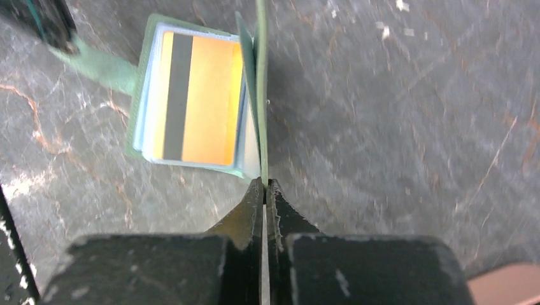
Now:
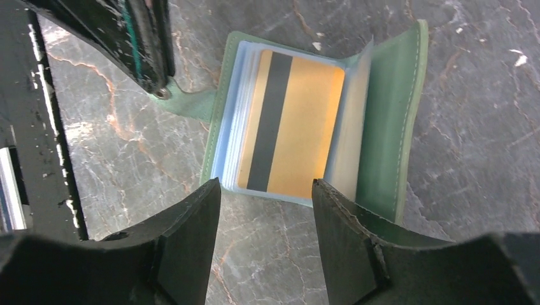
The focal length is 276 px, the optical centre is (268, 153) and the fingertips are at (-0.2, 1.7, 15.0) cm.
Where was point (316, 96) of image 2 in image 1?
[219, 69]
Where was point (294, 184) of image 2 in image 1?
[207, 153]
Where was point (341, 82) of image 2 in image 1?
[240, 56]
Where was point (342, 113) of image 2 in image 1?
[244, 86]
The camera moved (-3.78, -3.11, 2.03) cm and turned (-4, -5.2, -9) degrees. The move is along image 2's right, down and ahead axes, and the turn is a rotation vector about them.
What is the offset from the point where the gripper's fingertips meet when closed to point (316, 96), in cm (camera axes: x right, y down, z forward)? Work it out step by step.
In image 1: (219, 69)
Lens distortion: small
Without the rotation = (219, 69) rotated by (4, 5.2, 9) degrees = (259, 44)
Shift in x = 259 - 316 = -57 px
Pixels from centre = 259 - 268 = -9 px
Depth = (focal length × move right - pixels from centre × move ahead) / shift = (276 × (-3.78) - (-9) × 2.03) / (-57) = (-1043.28 - (-18.27)) / (-57) = -1025.01 / (-57) = 18.0 cm
Right of the camera = (x - centre x) × depth / focal length = (316 - 268) × 18.0 / 276 = 3.1 cm
Down from the camera = (y - centre y) × depth / focal length = (96 - 153) × 18.0 / 276 = -3.7 cm
Offset = (right, down, depth) - fingertips = (3.1, -3.7, 18.0) - (-0.2, 1.7, 15.0) = (3.3, -5.4, 3.0) cm
Would closing now pinch that exact spot? no
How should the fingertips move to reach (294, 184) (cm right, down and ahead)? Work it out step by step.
In image 1: (207, 153)
Lens distortion: small
Without the rotation = (207, 153) rotated by (4, 5.2, 9) degrees = (235, 126)
Shift in x = 235 - 294 = -59 px
Pixels from centre = 235 - 268 = -33 px
Depth = (focal length × move right - pixels from centre × move ahead) / shift = (276 × (-3.78) - (-33) × 2.03) / (-59) = (-1043.28 - (-66.99)) / (-59) = -976.29 / (-59) = 16.5 cm
Right of the camera = (x - centre x) × depth / focal length = (294 - 268) × 16.5 / 276 = 1.6 cm
Down from the camera = (y - centre y) × depth / focal length = (184 - 153) × 16.5 / 276 = 1.9 cm
Offset = (right, down, depth) - fingertips = (1.6, 1.9, 16.5) - (-0.2, 1.7, 15.0) = (1.8, 0.2, 1.5) cm
Would closing now pinch that exact spot? maybe
